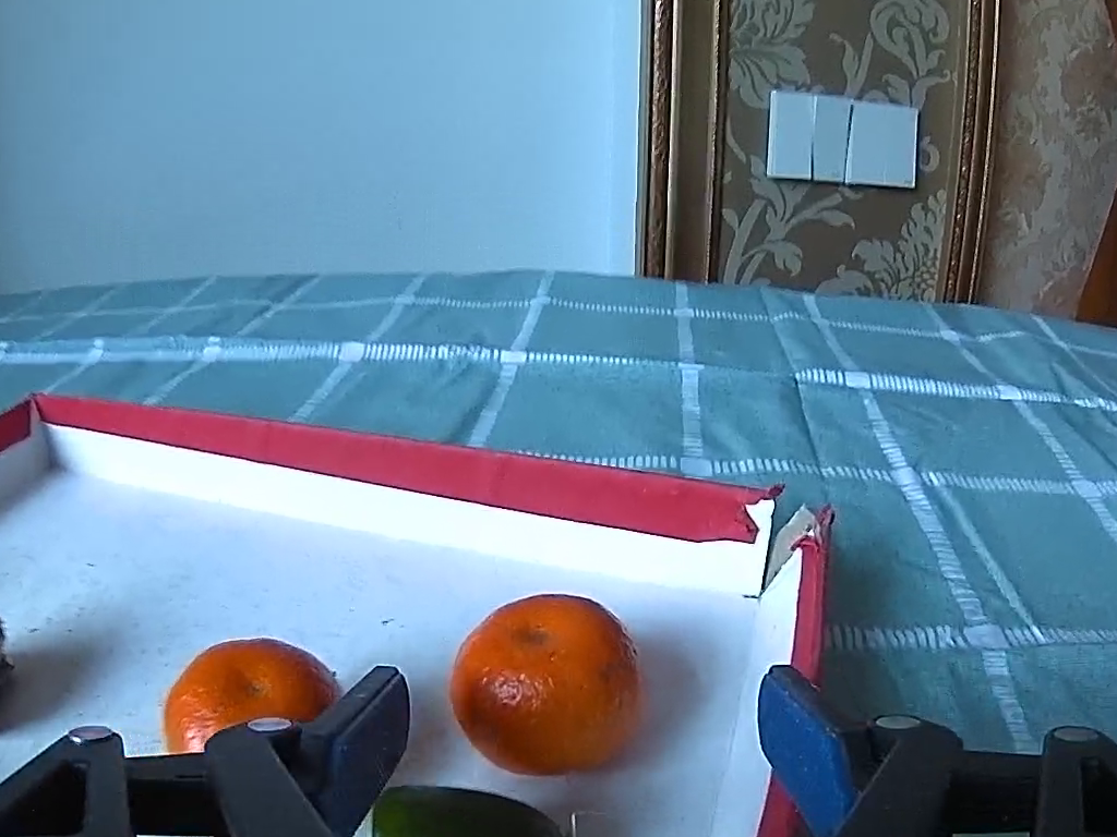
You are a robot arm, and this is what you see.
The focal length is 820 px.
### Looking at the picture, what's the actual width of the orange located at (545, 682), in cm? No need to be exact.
roughly 4 centimeters

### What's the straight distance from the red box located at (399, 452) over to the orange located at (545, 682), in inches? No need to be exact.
About 5 inches apart.

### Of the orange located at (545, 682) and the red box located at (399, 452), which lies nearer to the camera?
The orange is the nearer one.

